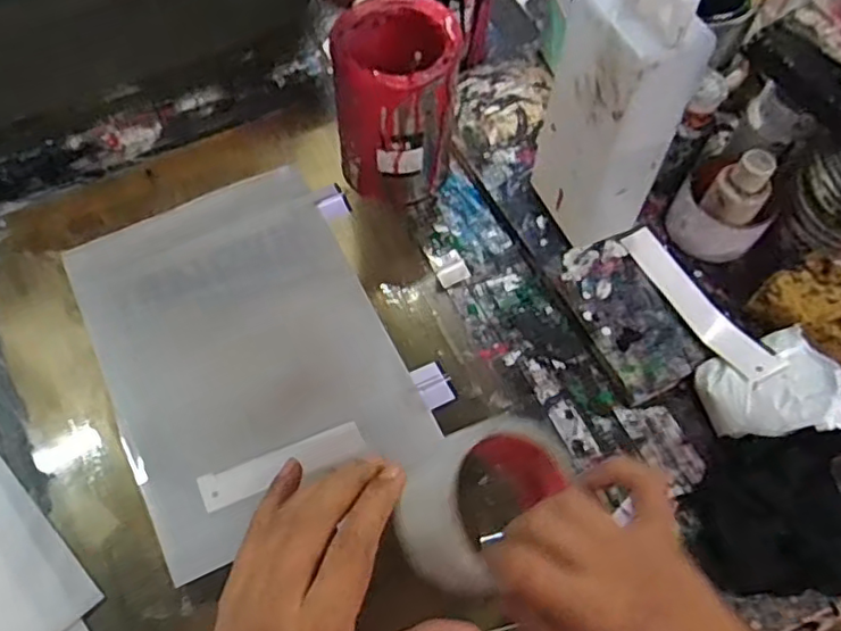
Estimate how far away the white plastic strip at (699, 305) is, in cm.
58.6
